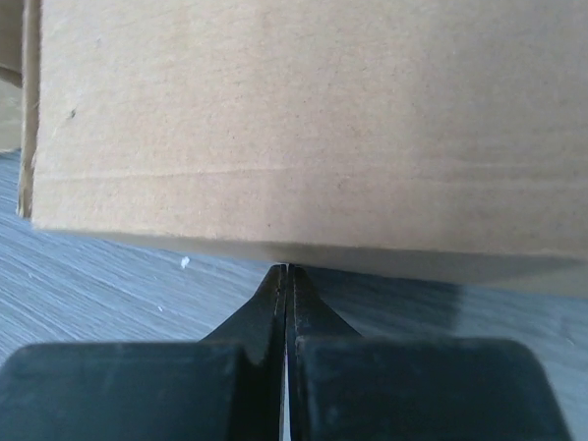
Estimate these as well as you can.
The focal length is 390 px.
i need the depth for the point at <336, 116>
8.5cm
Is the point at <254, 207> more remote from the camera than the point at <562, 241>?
yes
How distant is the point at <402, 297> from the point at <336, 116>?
7.3cm
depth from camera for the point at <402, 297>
13.1cm
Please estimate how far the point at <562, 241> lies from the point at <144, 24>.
11.2cm
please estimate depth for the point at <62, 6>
12.5cm
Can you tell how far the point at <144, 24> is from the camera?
10.5cm
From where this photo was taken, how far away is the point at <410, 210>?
7.8cm
